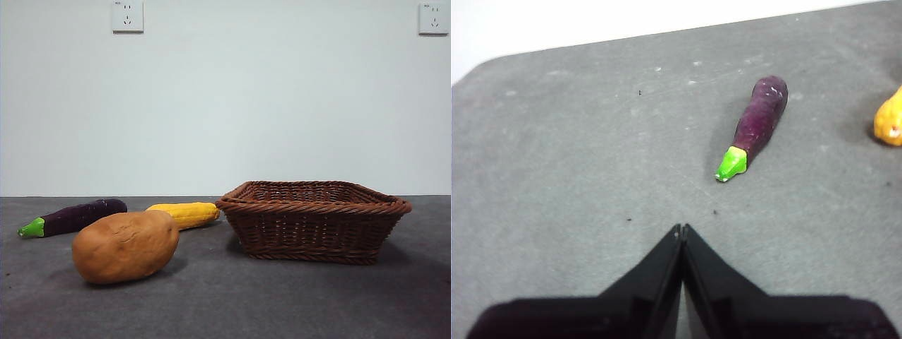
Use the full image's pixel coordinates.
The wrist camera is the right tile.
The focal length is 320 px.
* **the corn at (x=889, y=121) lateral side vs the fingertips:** right
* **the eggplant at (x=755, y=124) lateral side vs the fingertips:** right
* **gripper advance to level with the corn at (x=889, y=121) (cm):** 17.7
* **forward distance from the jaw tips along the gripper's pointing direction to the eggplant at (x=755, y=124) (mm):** 194
